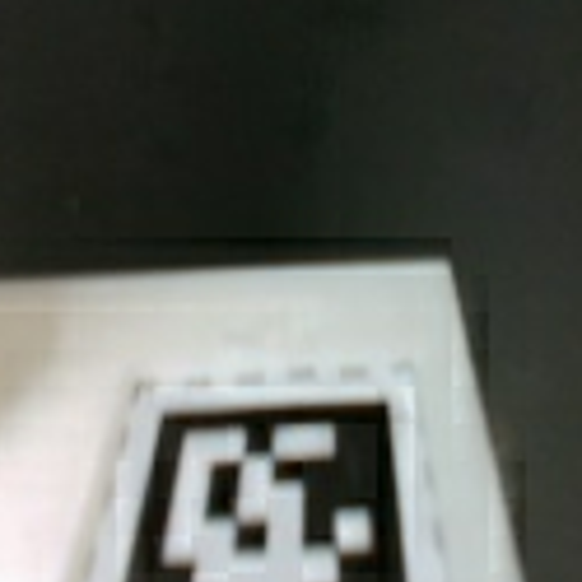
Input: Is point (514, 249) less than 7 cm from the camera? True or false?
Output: False.
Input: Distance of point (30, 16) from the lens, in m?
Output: About 0.119 m.
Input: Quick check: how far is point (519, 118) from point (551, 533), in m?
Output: About 0.048 m.
